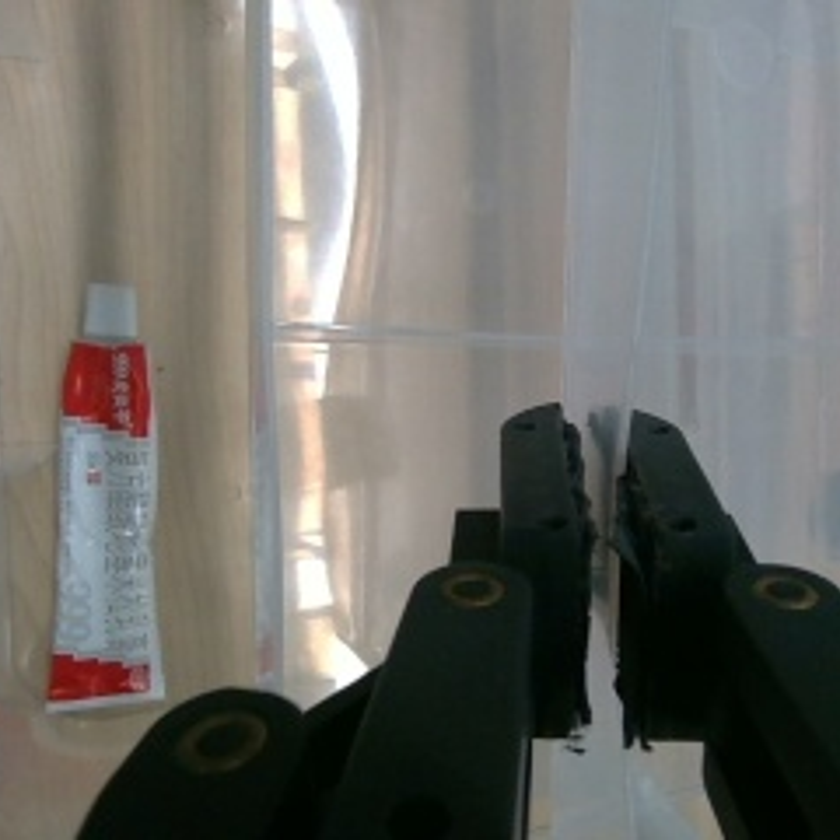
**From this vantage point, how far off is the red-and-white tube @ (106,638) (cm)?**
about 24.0 centimetres

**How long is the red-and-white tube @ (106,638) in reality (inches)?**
about 5.3 inches

